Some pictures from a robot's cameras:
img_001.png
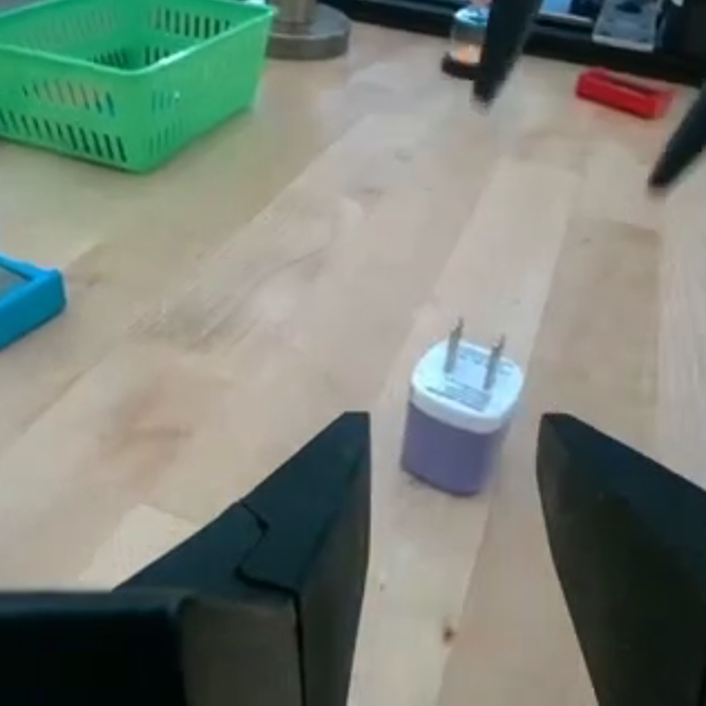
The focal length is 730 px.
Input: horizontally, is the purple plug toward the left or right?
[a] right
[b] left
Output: a
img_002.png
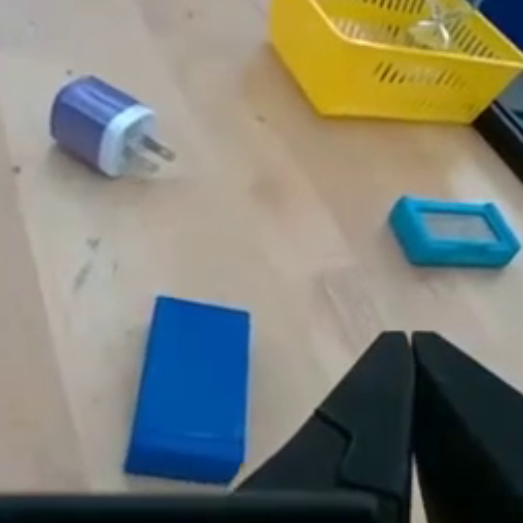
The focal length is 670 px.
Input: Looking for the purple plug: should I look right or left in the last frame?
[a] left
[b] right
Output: a
